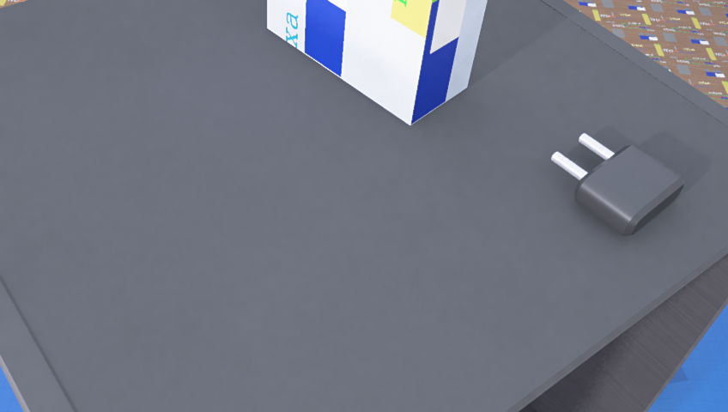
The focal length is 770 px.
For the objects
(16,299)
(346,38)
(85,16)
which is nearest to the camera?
(16,299)

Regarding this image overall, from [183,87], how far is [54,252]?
101 mm

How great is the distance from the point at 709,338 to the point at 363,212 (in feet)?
2.91

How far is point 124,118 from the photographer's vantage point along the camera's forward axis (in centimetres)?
32.9

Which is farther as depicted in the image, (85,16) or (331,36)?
(85,16)

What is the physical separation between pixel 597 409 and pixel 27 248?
0.40 metres

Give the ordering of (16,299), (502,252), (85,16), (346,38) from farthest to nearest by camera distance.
(85,16) > (346,38) > (502,252) > (16,299)

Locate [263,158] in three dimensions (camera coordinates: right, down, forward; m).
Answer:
(-0.042, -0.020, 0.320)

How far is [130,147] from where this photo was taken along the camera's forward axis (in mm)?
318

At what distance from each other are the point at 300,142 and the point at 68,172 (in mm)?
94

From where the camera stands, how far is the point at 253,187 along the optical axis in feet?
1.01

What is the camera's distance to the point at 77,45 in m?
0.36

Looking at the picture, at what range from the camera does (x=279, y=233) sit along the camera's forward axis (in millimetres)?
294

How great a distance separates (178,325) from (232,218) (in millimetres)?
51

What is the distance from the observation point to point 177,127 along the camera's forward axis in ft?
1.08

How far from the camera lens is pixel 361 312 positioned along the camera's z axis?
0.27 meters

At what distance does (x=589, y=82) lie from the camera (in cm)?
37.3

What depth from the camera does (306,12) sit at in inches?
13.85

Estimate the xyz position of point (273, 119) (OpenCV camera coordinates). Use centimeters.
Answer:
(-3.9, -3.7, 33.7)

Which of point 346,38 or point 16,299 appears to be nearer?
point 16,299

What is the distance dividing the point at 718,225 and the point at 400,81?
143 millimetres

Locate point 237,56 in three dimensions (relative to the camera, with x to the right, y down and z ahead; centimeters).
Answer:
(-6.0, -7.0, 36.4)

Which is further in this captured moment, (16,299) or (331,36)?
(331,36)
